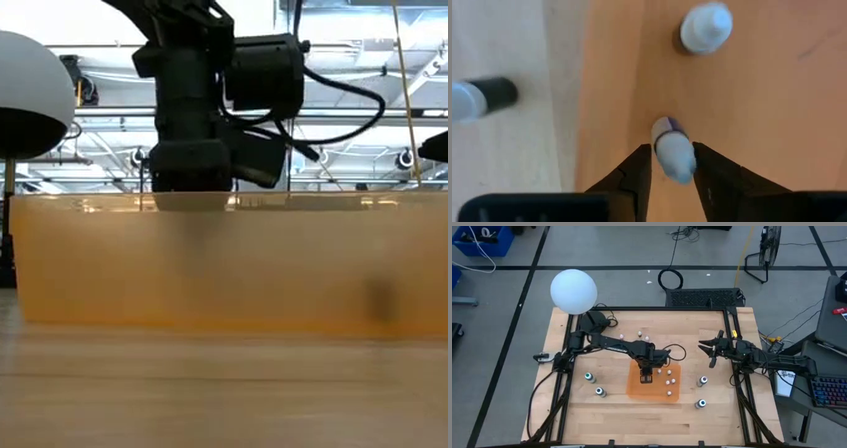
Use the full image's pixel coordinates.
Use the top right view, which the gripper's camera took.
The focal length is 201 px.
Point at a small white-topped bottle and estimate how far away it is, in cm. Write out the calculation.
Pixel: (672, 150)
Edges: (657, 160), (690, 142)
Apparent size = sqrt((690 - 657)^2 + (160 - 142)^2) = 38 px
Actual size: about 1.7 cm
Depth = focal length * actual size / apparent size = 201 * 1.7 / 38 = 9.0 cm
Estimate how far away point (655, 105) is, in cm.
12.2
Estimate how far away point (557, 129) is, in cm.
12.4
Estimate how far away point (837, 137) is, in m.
0.130
